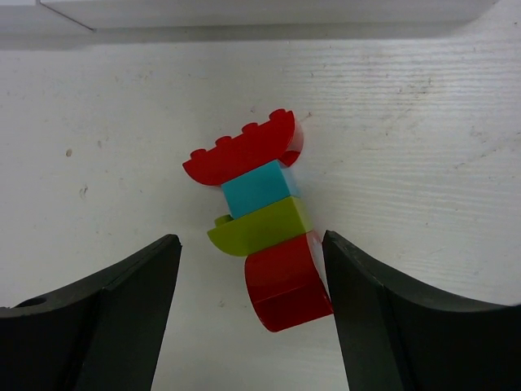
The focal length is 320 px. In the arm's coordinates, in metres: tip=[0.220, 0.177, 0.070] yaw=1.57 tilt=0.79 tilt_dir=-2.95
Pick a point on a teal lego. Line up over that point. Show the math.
Teal lego: at (269, 183)
Spot straight below the gripper: (255, 235)
Offset right in the picture ≈ 0.006 m
Offset up in the picture ≈ 0.025 m
Picture right, in the arm's axes = (cos(yaw), sin(yaw)) = (cos(1.57), sin(1.57)) = (0.001, 1.000)
Picture up, in the arm's axes = (-sin(yaw), cos(yaw)) = (-1.000, 0.001)
Move = offset right × picture right + offset up × picture up = 0.006 × (0.001, 1.000) + 0.025 × (-1.000, 0.001) = (-0.025, 0.006) m
Target = tip + move = (0.220, 0.177) + (-0.025, 0.006) = (0.195, 0.183) m
Length of the move = √((-0.025)² + 0.006²) = 0.026 m
Lined up to begin with (within 0.02 m)? 0.026 ≥ 0.02, so no
